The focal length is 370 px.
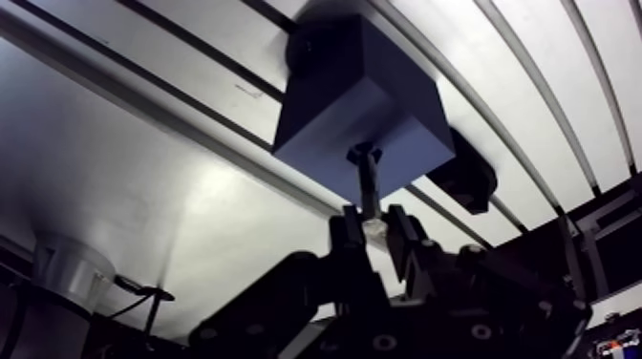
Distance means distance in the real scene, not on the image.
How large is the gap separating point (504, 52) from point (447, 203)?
170mm

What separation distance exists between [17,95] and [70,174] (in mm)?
112

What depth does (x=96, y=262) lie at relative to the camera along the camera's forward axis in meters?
0.48

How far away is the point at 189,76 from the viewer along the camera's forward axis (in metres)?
0.25

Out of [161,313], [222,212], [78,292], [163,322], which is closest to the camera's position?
[222,212]

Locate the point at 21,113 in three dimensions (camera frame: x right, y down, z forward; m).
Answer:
(-0.276, -0.068, 0.270)

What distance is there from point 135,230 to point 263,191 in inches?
7.86

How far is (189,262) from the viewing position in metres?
0.47

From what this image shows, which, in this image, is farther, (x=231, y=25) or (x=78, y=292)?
(x=78, y=292)

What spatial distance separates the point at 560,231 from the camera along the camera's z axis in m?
1.82

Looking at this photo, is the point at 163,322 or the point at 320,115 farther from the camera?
the point at 163,322

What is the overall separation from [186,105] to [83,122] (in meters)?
0.10

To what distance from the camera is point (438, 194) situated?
0.33 meters

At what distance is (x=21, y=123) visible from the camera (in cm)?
28.1

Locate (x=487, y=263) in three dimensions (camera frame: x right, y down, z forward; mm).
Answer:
(66, 29, 121)

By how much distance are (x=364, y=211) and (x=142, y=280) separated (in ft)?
1.64

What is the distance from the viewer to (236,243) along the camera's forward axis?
415mm

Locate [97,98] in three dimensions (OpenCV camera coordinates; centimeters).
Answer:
(-16.7, -6.8, 25.4)

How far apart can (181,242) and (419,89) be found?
0.34m

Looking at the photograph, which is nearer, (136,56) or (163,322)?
(136,56)

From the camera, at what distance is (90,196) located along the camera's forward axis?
36.7 cm

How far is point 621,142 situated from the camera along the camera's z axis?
251 millimetres

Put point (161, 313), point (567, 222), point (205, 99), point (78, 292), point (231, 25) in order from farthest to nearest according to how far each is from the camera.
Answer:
1. point (567, 222)
2. point (161, 313)
3. point (78, 292)
4. point (205, 99)
5. point (231, 25)
